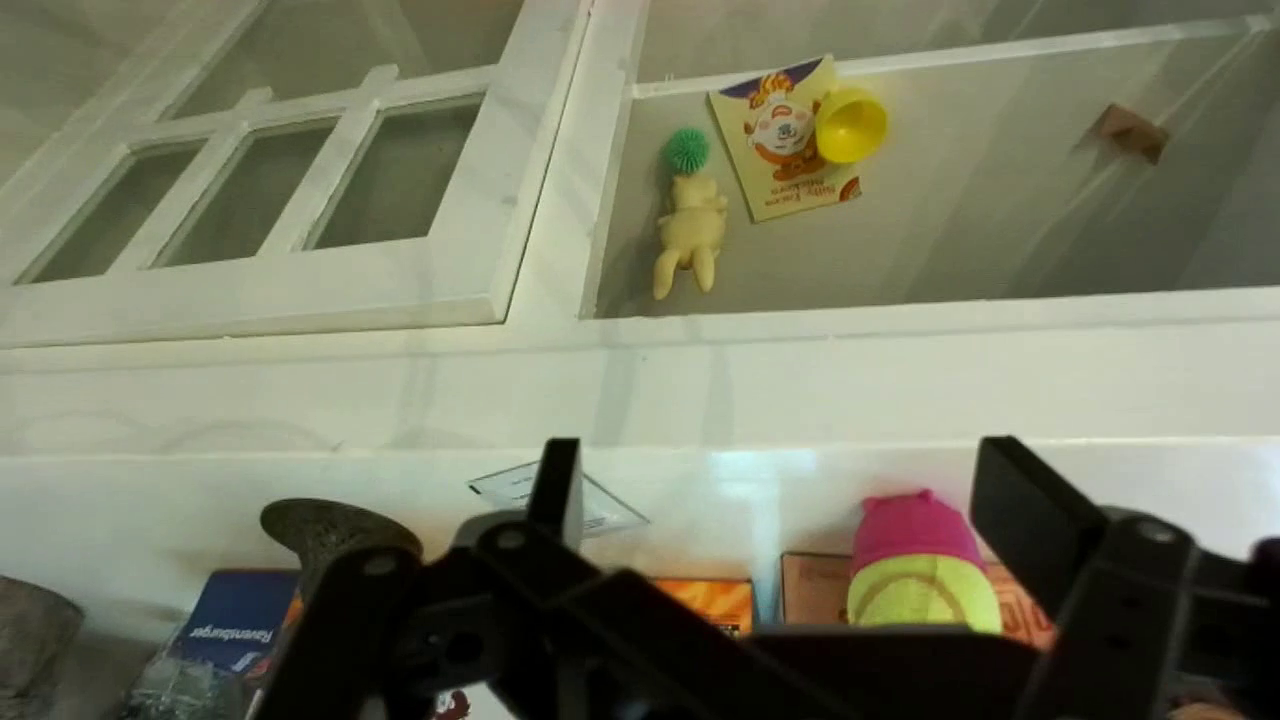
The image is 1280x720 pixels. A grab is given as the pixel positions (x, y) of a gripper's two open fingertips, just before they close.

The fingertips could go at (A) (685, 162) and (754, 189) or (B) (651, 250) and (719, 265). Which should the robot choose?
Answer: B

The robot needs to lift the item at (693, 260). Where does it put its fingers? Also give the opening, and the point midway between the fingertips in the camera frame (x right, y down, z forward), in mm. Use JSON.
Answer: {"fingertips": [[655, 241], [722, 265]], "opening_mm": 63, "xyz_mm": [39, -97, 636]}

